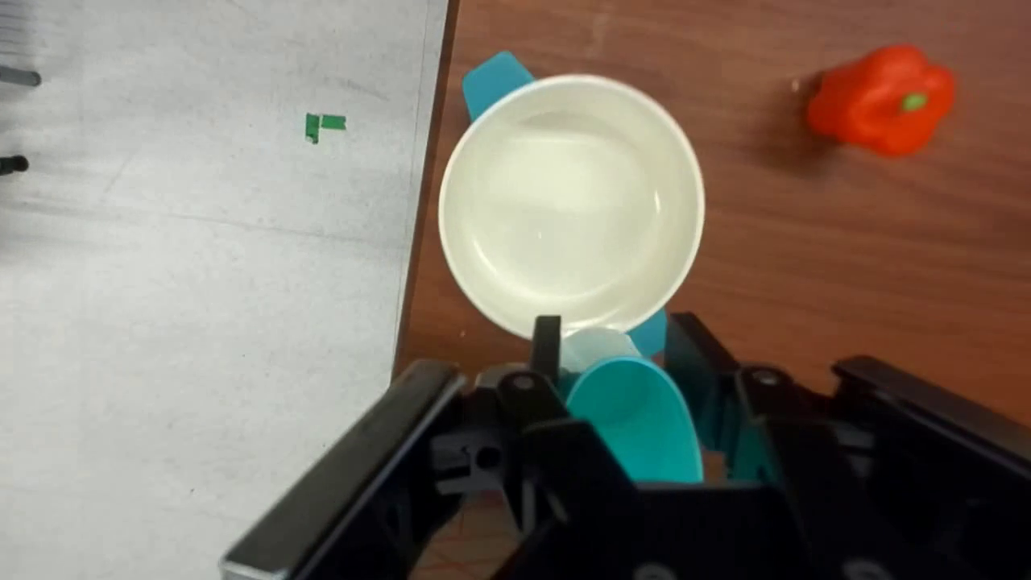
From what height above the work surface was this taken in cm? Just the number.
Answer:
34.2
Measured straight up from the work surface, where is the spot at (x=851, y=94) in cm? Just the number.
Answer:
4.9
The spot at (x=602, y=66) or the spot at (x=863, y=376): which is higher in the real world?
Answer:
spot at (x=863, y=376)
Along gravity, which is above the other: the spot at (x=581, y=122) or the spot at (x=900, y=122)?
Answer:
spot at (x=900, y=122)
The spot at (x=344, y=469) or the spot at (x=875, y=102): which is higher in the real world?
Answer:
spot at (x=344, y=469)
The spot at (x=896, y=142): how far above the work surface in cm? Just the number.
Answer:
5.3
